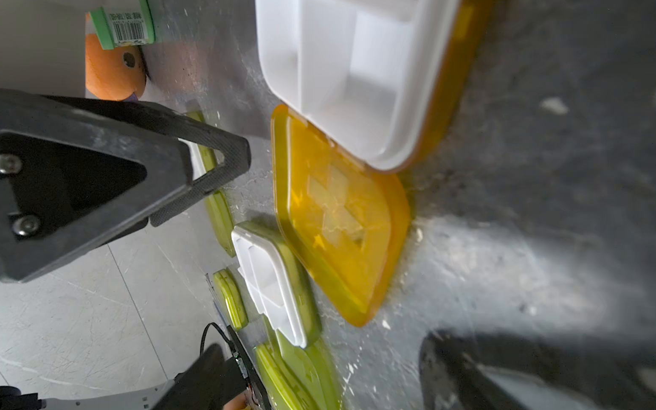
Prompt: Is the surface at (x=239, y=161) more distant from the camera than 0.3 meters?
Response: No.

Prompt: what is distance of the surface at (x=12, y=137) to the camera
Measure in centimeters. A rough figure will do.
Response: 10 centimeters.

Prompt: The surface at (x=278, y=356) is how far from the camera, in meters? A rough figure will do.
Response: 0.28 meters.

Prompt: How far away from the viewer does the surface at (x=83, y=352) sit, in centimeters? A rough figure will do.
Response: 68 centimeters.

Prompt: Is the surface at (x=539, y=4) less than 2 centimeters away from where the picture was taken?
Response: No.

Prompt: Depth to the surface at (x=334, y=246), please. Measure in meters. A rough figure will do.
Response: 0.12 meters.

